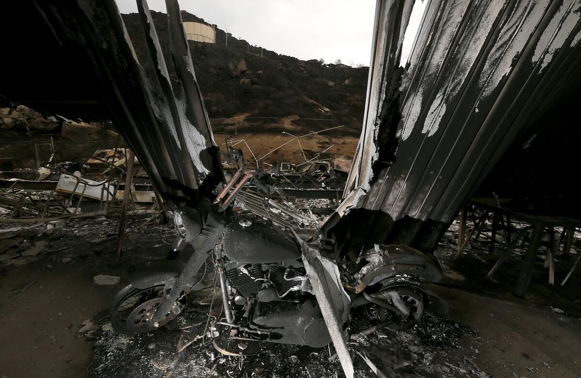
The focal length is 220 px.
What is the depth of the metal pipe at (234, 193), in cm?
181.8
